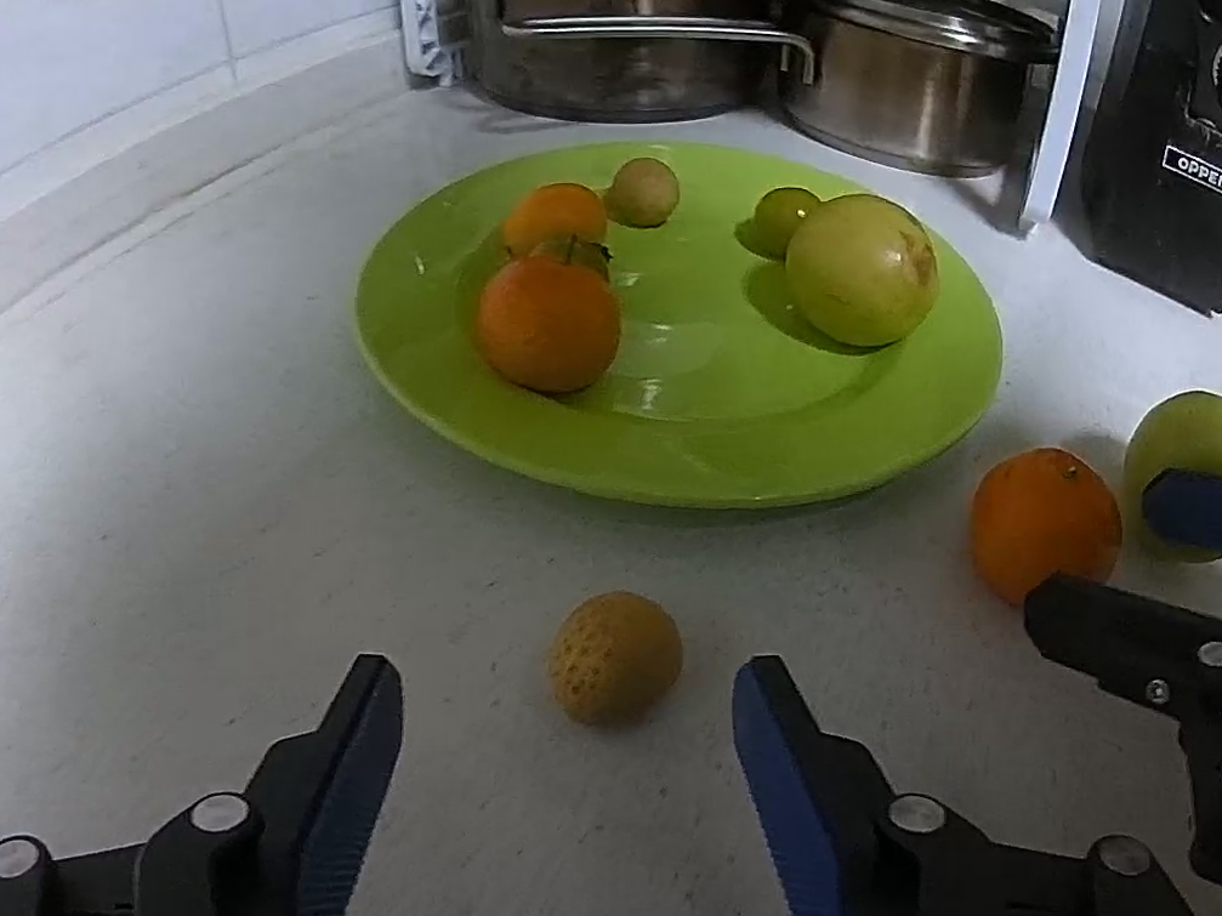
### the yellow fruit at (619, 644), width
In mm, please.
28 mm.

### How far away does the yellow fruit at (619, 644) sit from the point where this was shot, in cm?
14.2 cm.

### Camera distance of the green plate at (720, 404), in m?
0.213 m.

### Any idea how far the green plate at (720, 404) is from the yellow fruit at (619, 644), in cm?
9.6 cm.

